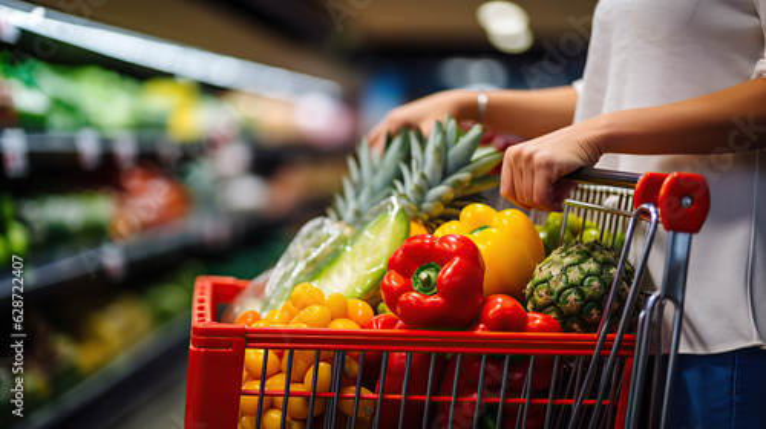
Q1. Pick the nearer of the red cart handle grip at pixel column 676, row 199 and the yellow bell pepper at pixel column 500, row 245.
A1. the red cart handle grip

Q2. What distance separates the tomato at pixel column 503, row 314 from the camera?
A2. 83.4 centimeters

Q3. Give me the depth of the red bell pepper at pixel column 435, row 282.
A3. 82.7 centimeters

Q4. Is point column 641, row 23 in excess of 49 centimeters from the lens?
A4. yes

